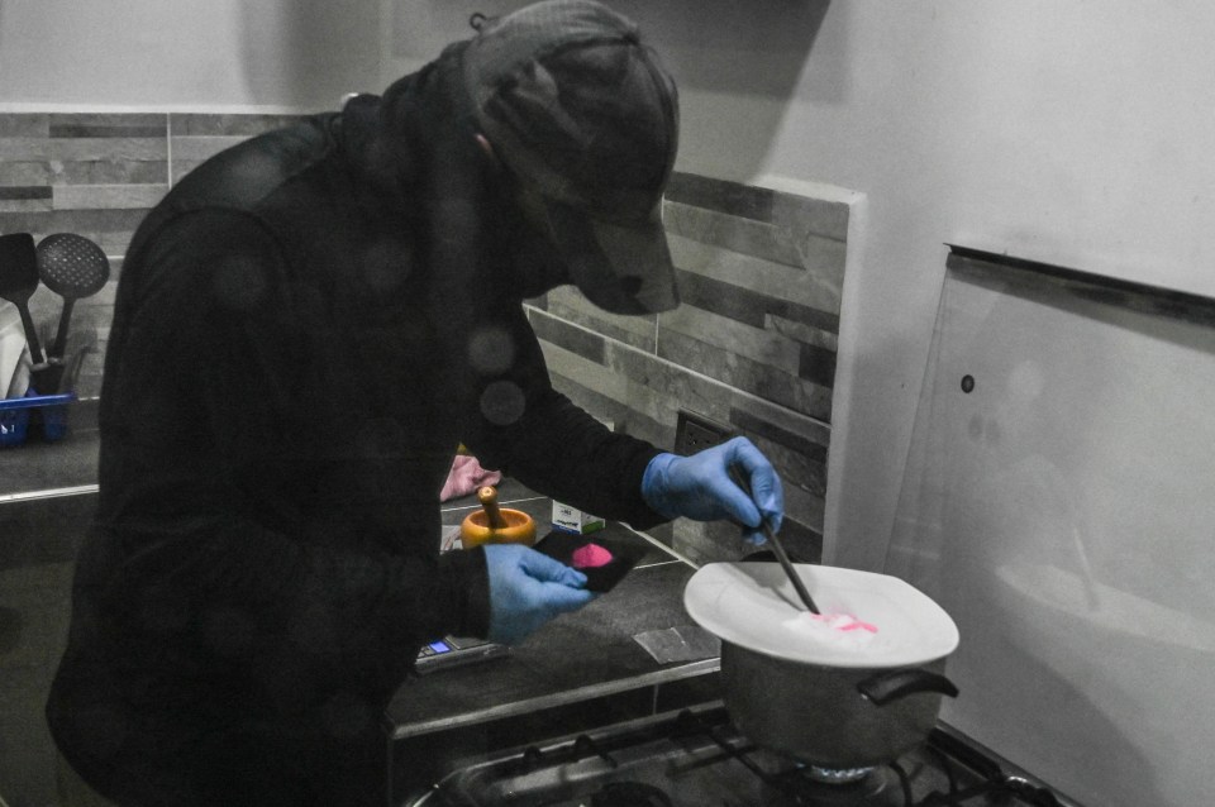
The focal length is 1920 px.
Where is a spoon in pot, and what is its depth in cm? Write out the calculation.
Position in the image: (777, 547)
Opposite edges: (732, 466), (814, 612)
Size in the image = √((814 − 732)² + (612 − 466)²) = 167 px
Actual size ≈ 15.8 cm
Depth = focal length × actual size ÷ size in the image = 1920 × 15.8 ÷ 167 = 181.7 cm
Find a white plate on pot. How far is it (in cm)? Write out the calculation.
Position in the image: (835, 595)
Opposite edges: (684, 595), (957, 635)
Size in the image = √((957 − 684)² + (635 − 595)²) = 276 px
Actual size ≈ 25.4 cm
Depth = focal length × actual size ÷ size in the image = 1920 × 25.4 ÷ 276 = 176.7 cm
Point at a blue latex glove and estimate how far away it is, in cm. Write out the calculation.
Position in the image: (716, 487)
Opposite edges: (642, 477), (784, 495)
Size in the image = √((784 − 642)² + (495 − 477)²) = 143 px
Actual size ≈ 14.2 cm
Depth = focal length × actual size ÷ size in the image = 1920 × 14.2 ÷ 143 = 190.7 cm
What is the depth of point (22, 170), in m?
1.673
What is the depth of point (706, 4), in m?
1.917
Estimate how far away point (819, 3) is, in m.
1.956
